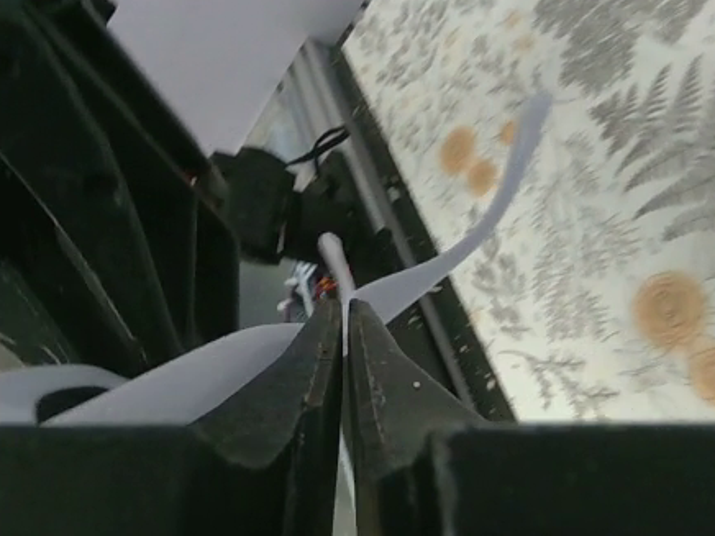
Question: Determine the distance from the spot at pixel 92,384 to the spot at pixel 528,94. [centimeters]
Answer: Just about 38.3 cm.

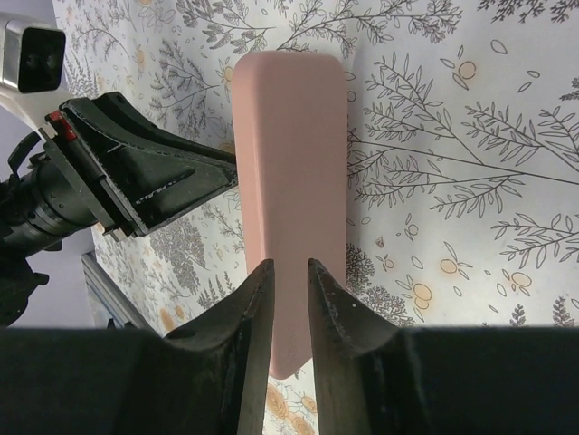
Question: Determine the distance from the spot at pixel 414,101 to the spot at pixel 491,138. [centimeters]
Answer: Just about 4.0 cm.

